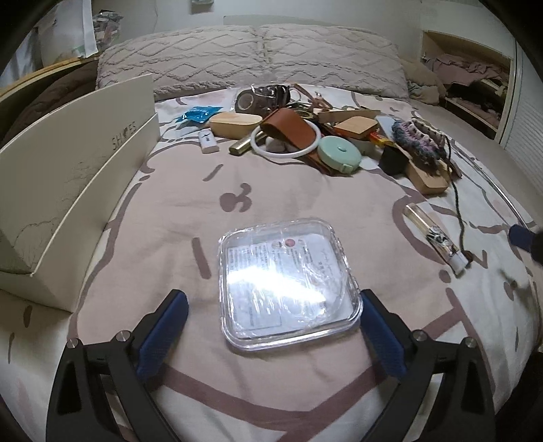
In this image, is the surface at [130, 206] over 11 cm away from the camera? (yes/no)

yes

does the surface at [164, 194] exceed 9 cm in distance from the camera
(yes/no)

yes

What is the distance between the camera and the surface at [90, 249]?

about 12.7 cm

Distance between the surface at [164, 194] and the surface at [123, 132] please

about 10.5 cm

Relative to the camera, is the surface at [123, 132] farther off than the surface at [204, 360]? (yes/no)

yes

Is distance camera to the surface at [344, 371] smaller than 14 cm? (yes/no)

yes

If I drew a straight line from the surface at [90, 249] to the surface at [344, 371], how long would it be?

about 20.0 cm

